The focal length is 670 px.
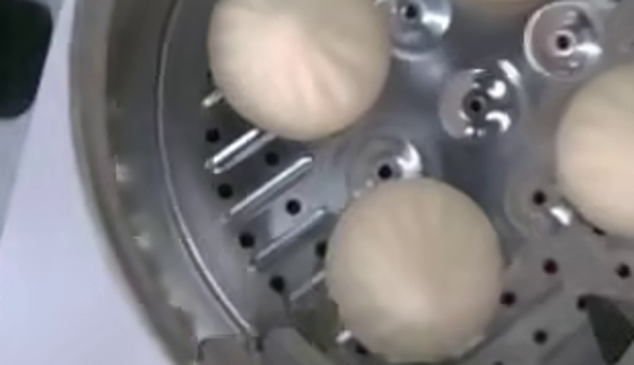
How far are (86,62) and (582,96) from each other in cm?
19.3

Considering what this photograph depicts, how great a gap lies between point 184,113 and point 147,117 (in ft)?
0.06

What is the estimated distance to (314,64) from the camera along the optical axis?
26.1 centimetres

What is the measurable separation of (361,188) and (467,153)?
1.96 inches

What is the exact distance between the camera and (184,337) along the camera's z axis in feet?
0.82

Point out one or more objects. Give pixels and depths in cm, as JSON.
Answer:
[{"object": "tray", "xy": [484, 98], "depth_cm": 29.2}]

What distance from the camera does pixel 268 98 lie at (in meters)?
0.27

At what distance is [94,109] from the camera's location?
0.25m

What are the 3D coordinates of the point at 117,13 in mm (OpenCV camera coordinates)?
(-69, -60, 255)

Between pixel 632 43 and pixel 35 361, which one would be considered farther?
pixel 35 361

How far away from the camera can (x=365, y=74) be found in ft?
0.88

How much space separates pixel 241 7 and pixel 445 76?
9.2 centimetres

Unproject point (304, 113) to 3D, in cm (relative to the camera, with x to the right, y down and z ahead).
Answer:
(-0.4, -2.7, 26.9)

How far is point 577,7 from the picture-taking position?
283mm

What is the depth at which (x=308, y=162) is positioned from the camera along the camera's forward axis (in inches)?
11.99

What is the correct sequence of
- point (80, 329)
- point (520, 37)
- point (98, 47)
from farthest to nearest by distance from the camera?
point (80, 329)
point (520, 37)
point (98, 47)

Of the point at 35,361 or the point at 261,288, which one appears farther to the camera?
the point at 35,361

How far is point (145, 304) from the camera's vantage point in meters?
0.24
